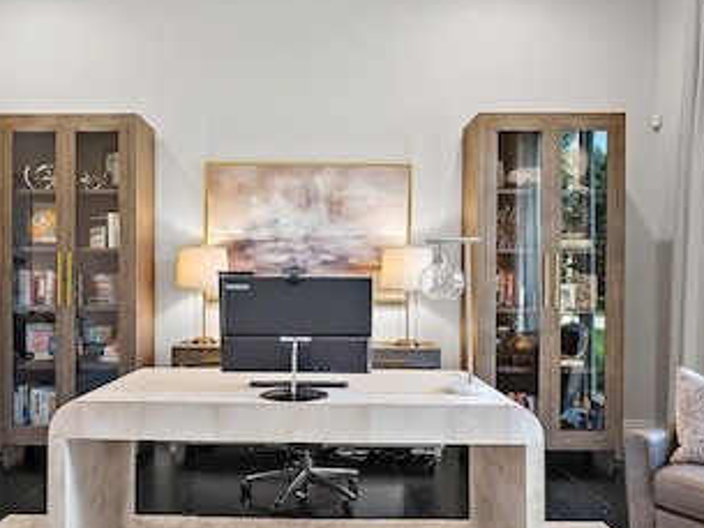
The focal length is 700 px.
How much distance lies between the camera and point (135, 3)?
469 centimetres

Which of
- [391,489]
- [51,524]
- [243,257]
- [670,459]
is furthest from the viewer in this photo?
[243,257]

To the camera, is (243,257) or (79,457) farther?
(243,257)

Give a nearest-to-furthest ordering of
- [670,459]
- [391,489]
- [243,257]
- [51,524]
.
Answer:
1. [51,524]
2. [670,459]
3. [391,489]
4. [243,257]

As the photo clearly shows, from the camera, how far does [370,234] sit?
4.66 metres

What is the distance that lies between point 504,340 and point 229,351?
2.24 meters

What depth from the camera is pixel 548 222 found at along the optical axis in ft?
14.0

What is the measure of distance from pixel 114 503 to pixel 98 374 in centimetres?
156

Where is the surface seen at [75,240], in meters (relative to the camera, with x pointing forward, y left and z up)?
(4.22, 1.71, 0.14)

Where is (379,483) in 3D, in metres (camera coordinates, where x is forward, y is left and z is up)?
(3.83, -0.15, -1.21)

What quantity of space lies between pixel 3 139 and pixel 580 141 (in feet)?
11.4

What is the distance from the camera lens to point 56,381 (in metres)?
4.19

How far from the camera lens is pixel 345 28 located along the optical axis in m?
4.74

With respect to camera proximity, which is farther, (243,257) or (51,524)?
(243,257)

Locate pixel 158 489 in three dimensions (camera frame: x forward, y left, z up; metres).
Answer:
(3.59, 1.03, -1.19)

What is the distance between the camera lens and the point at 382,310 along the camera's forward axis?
472 centimetres

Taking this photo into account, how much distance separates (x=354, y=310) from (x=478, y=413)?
0.58 metres

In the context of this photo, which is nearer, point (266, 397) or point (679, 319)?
point (266, 397)

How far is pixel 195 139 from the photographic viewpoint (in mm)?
4685

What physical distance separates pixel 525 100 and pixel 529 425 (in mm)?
2985

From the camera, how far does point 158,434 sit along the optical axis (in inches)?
91.7

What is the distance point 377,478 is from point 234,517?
3.31ft

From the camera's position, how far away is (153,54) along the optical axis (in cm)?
469
